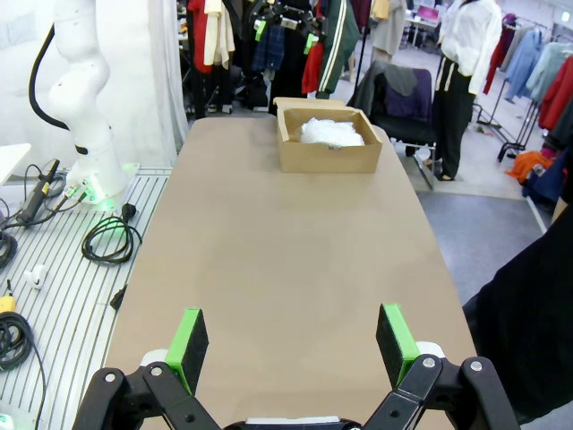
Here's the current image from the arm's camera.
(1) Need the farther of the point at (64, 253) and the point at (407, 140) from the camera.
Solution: point at (407, 140)
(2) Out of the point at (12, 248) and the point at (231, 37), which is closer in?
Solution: point at (12, 248)
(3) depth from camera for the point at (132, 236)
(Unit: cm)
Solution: 75.6
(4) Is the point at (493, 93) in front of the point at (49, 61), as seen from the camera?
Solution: No.
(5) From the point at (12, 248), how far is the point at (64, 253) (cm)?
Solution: 19.3
